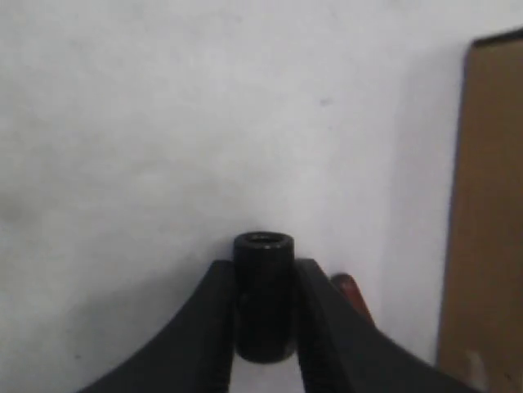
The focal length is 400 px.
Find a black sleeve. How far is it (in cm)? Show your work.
Pixel: (262, 296)
Edge pixels: (263, 231), (267, 363)
Apparent span = √((267 - 263)² + (363 - 231)²) = 132 px
Actual span ≈ 3.6 cm
Depth = focal length · actual span / apparent span = 400 · 3.6 / 132 = 10.9 cm
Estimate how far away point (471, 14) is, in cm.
14.4
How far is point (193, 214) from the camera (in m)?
0.116
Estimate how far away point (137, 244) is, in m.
0.111
